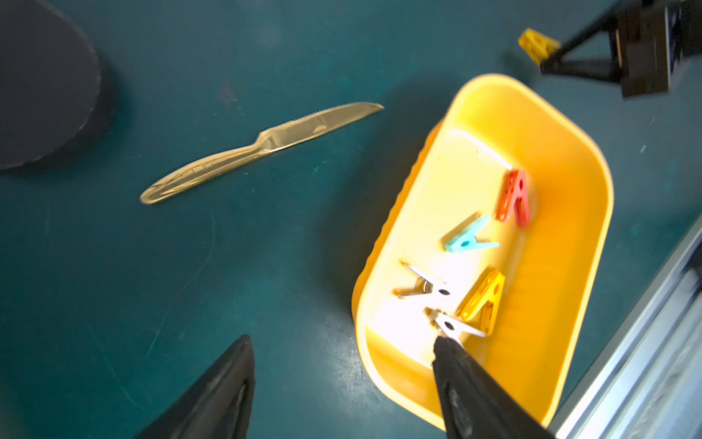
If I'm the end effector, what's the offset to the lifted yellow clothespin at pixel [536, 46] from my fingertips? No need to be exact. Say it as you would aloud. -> eight inches right; five inches up; ten inches forward
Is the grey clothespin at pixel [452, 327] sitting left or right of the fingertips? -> right
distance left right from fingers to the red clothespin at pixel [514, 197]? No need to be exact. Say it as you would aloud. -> seven inches right
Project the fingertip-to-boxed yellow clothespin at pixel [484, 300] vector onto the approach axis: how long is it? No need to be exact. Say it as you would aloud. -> four inches
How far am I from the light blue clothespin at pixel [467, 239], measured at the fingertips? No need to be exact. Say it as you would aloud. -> seven inches
